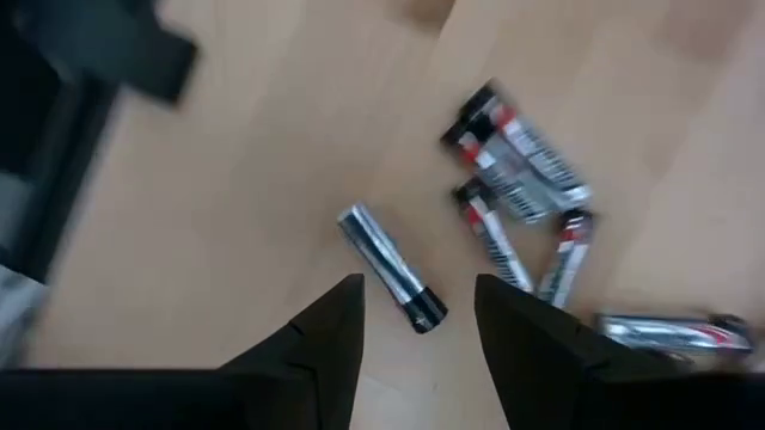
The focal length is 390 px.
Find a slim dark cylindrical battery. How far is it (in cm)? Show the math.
Pixel: (418, 300)
Opposite edges: (349, 207), (436, 326)
Apparent size = sqrt((436 - 349)**2 + (326 - 207)**2) = 147 px
Actual size ~ 5.2 cm
Distance from the camera = focal length * actual size / apparent size = 390 * 5.2 / 147 = 13.8 cm
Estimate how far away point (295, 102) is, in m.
0.14
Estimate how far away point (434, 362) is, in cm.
14.9
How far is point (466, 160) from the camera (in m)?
0.14
